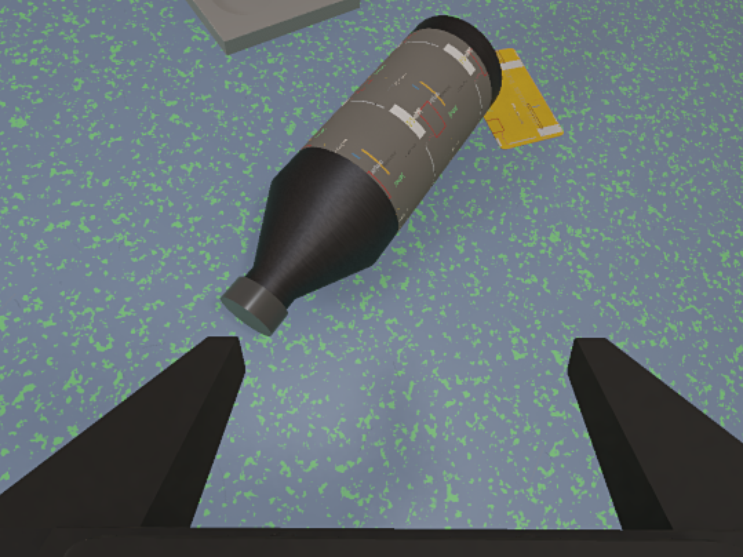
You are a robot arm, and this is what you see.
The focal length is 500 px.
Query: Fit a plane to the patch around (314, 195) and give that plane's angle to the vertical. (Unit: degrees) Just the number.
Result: 62
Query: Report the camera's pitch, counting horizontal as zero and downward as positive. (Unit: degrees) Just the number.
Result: 66
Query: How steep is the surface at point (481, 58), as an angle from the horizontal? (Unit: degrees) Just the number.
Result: 32
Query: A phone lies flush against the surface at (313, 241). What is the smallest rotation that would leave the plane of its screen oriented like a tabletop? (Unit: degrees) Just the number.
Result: 34
